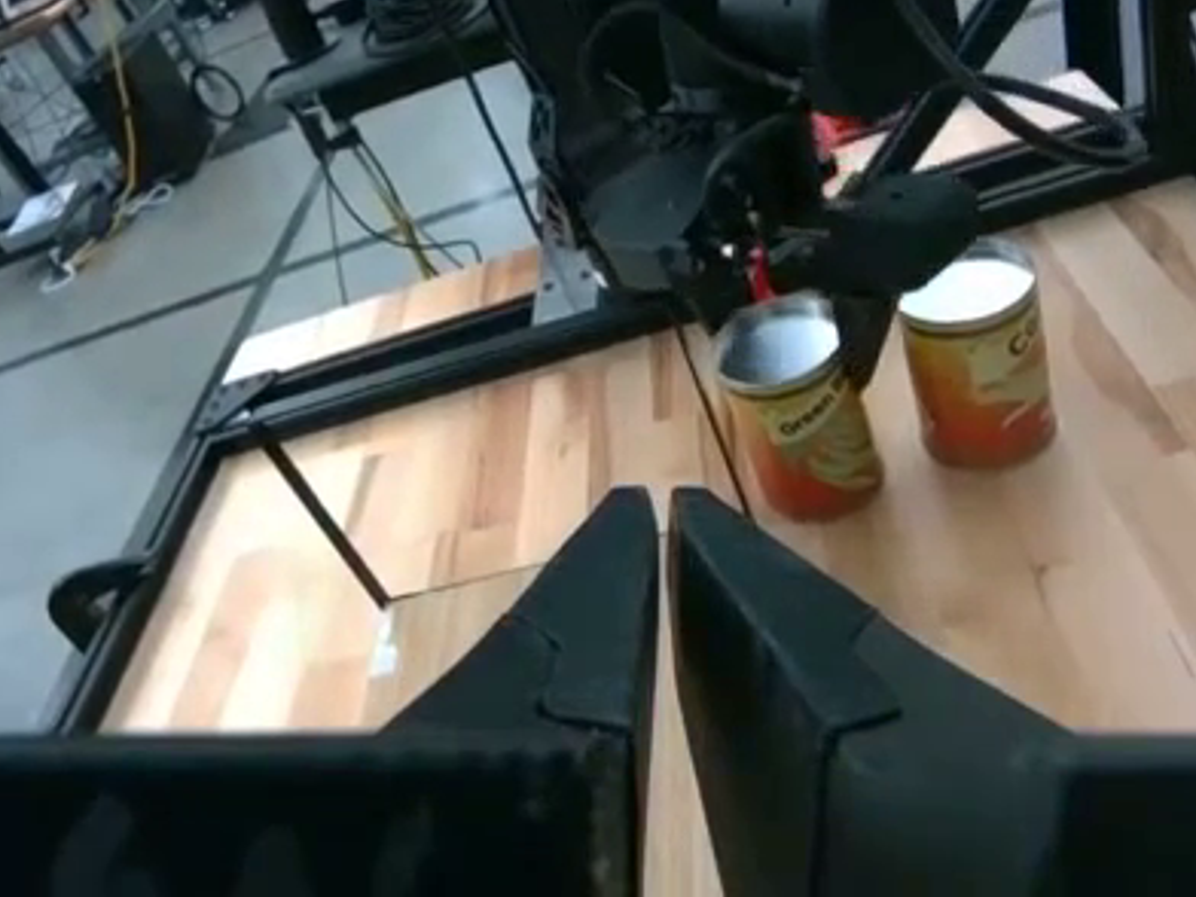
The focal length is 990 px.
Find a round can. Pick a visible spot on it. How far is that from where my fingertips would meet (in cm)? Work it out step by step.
Where the fingertips would meet: at (662, 530), depth ≈ 11.0 cm
Round can: at (794, 398), depth ≈ 46.7 cm
Ahead = object depth − fingertip depth = 46.7 − 11.0 = 35.7 cm
Right of the fingertips ≈ 9.6 cm
Down from the fingertips ≈ 0.0 cm
Total distance = √(ahead² + right² + down²) = √(35.7² + 9.6² + 0.0²) = 37.0 cm
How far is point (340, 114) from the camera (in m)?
1.106
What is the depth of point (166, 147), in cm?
466.3
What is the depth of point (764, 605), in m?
0.076
